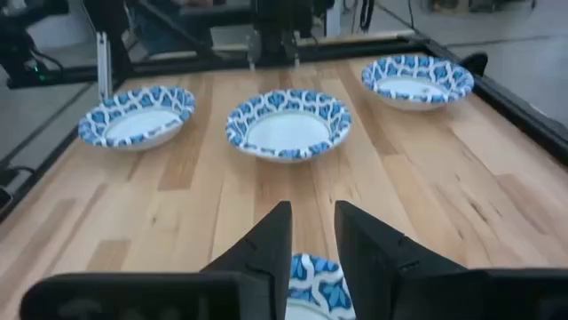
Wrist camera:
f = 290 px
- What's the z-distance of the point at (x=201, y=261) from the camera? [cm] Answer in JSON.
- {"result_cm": 29.6}
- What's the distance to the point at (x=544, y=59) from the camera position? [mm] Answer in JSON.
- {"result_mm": 2582}
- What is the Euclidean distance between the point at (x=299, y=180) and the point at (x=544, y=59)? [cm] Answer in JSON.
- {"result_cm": 334.8}
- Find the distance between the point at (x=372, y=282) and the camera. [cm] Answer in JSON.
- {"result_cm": 7.1}
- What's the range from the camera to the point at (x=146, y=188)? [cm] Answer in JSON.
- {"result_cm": 38.8}
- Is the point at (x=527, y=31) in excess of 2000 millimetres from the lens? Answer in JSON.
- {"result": true}
